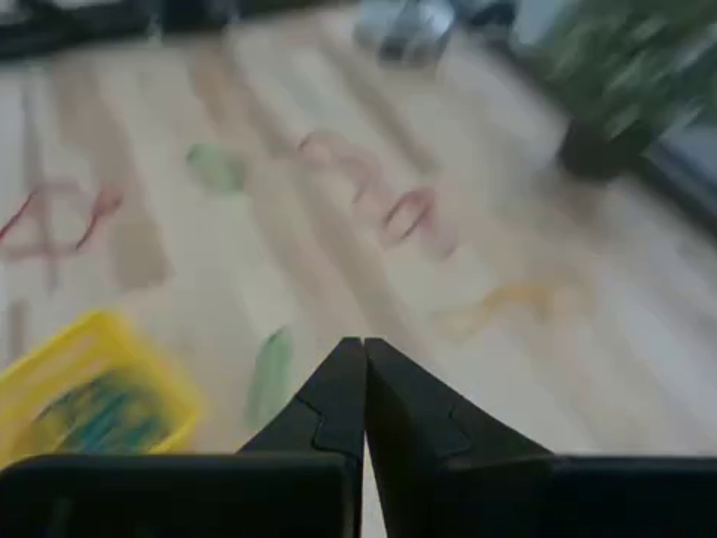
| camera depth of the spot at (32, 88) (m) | 0.54 |
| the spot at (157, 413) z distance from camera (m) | 0.33 |
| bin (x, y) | (32, 411) |
